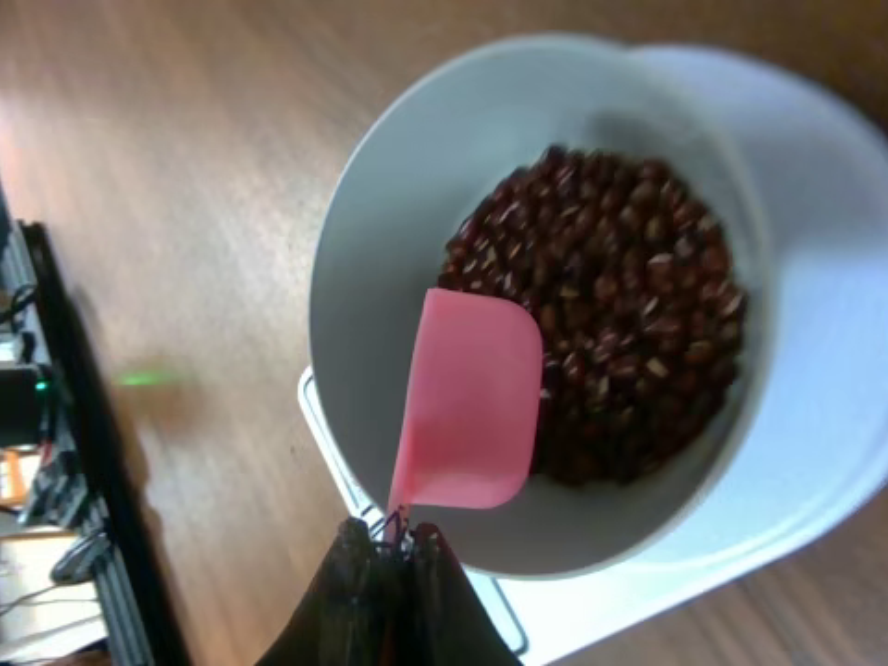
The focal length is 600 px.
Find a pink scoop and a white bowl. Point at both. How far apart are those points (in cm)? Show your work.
Pink scoop: at (470, 419), depth ≈ 11.5 cm
White bowl: at (541, 91), depth ≈ 14.5 cm
Offset across the image ≈ 7.8 cm
Depth offset = 14.5 − 11.5 = 3.0 cm
Distance = √(offset across the image² + depth offset²) = √(7.8² + 3.0²) = 8.4 cm
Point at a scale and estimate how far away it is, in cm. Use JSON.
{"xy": [857, 252], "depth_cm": 12.7}
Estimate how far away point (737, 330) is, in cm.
13.4
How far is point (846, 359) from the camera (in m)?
0.13
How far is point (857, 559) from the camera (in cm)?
15.9
